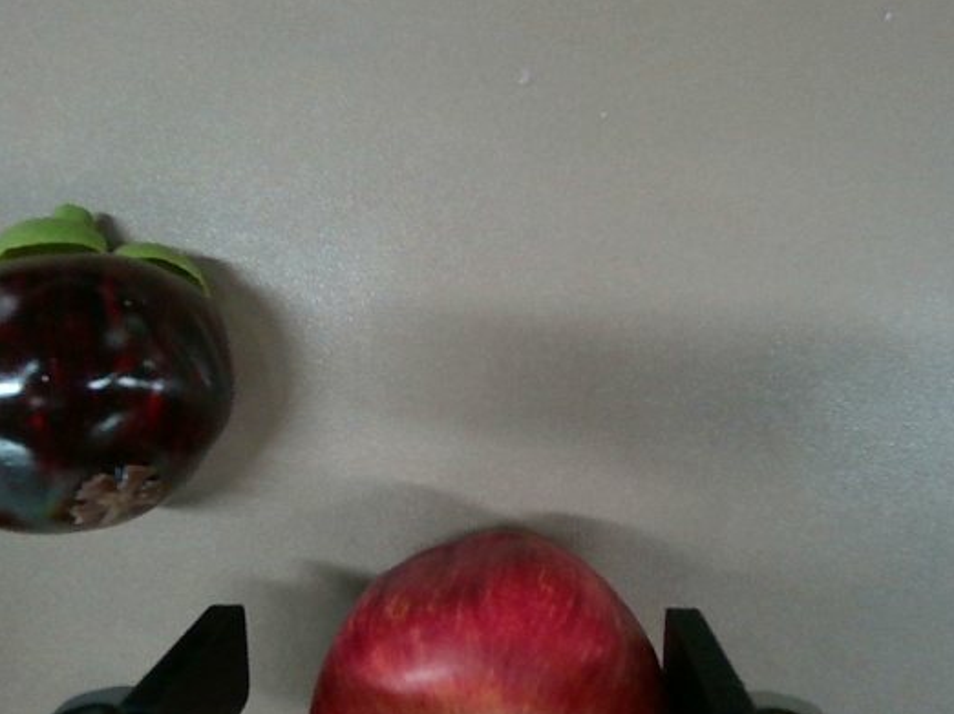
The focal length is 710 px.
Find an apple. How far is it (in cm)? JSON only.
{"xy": [490, 678], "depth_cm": 11.9}
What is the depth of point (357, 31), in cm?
16.9
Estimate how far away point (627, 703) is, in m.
0.124
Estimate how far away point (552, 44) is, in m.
0.169
